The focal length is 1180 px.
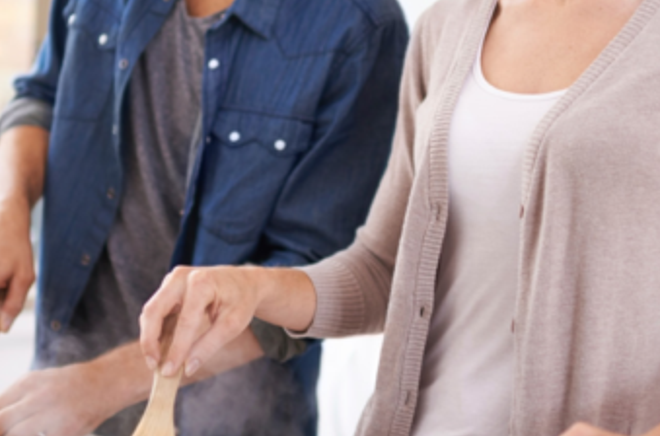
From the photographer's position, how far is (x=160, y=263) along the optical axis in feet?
5.26

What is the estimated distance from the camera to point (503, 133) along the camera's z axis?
1146 mm

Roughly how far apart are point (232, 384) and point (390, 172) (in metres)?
0.41

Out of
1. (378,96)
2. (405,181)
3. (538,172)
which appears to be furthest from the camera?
(378,96)

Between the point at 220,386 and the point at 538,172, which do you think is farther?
the point at 220,386

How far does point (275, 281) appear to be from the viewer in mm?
1193

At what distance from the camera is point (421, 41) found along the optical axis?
1.32 meters

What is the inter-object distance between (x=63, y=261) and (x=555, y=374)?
80cm

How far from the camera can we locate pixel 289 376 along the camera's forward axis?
1.57 meters

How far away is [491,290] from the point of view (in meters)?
1.16

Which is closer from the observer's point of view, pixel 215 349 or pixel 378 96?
pixel 215 349

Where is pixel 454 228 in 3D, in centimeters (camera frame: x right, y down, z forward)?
(12, 1, 119)

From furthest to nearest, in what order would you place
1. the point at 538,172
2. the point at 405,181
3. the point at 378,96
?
the point at 378,96, the point at 405,181, the point at 538,172

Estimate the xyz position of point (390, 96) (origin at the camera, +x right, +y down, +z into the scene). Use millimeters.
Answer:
(78, -157, 1533)

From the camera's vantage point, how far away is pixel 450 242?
1200mm

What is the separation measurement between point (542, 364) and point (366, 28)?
22.9 inches

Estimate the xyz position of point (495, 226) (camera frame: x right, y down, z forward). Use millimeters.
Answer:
(159, 8, 1160)

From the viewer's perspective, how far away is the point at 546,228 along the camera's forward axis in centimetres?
106

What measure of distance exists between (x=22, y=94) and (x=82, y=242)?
1.00 ft

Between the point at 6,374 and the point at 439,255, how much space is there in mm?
2012

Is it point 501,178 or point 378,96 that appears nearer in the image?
point 501,178

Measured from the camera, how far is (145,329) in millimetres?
1040

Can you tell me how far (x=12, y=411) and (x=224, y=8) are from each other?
0.64 meters
